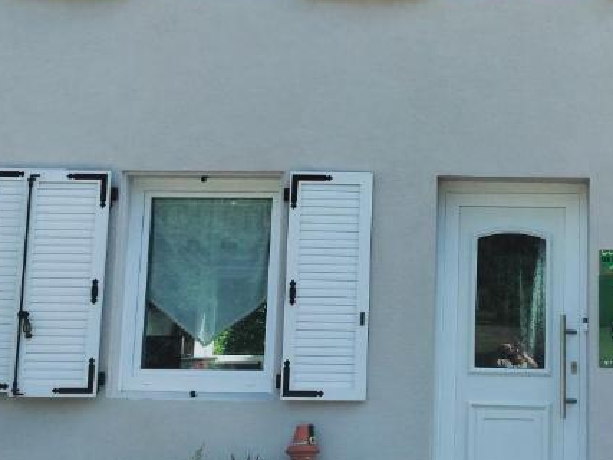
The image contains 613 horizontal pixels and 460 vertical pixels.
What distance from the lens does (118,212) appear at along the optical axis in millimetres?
6419

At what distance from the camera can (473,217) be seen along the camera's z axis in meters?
6.21

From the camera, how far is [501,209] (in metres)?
6.18

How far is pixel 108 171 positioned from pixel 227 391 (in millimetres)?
1498

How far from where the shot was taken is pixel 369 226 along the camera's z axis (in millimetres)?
6064

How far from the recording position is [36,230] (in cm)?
639

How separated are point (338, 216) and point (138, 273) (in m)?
1.31

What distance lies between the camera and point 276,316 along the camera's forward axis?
6243 millimetres

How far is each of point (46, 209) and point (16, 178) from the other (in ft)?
0.93

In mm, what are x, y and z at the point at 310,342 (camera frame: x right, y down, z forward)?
(36, 649, 6057)

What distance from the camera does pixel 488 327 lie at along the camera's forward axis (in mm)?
6164

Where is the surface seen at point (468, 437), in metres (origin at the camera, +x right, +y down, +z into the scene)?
(0.97, 1.23, 6.10)

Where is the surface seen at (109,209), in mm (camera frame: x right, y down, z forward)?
(-1167, -136, 6364)

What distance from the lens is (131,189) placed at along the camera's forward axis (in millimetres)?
6490

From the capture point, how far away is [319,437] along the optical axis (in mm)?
6075

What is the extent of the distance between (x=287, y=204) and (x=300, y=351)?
865 mm
